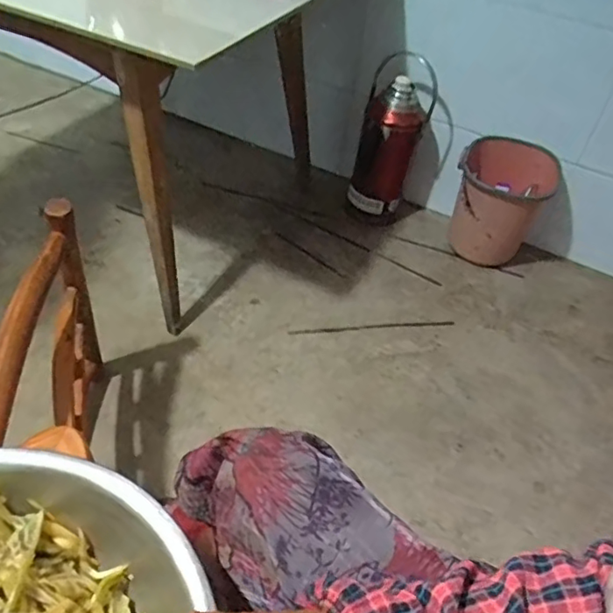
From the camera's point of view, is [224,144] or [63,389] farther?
[224,144]

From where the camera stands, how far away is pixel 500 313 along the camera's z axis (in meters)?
1.423

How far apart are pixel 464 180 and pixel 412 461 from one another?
2.230ft

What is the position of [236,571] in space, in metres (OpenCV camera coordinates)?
(-0.061, 0.231, 0.486)

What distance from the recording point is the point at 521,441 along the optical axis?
1152 millimetres

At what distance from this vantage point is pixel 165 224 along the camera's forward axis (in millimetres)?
1057

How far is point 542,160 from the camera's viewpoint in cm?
139.0

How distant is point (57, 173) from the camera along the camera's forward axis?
1.601m

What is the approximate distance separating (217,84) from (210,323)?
701 mm

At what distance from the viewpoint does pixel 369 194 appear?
1494mm

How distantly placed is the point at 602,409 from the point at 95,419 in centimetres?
109.5

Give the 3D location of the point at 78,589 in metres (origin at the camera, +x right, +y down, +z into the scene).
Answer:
(-0.186, 0.231, 0.454)

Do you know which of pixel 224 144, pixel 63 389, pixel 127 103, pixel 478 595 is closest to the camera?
pixel 478 595

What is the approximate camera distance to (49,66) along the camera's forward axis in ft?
6.385

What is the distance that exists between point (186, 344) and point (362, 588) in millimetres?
899

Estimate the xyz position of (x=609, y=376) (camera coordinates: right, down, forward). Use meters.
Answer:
(0.726, 0.167, 1.339)

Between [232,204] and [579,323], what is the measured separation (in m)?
0.965

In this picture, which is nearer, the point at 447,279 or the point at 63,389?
the point at 63,389

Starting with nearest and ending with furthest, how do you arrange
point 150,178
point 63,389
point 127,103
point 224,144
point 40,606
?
point 40,606 < point 63,389 < point 127,103 < point 150,178 < point 224,144

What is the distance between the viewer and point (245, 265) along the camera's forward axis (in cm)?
139.0

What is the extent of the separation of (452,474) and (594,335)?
62.8cm

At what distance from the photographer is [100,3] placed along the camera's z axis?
95.4 cm

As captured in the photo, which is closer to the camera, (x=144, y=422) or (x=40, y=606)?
(x=40, y=606)
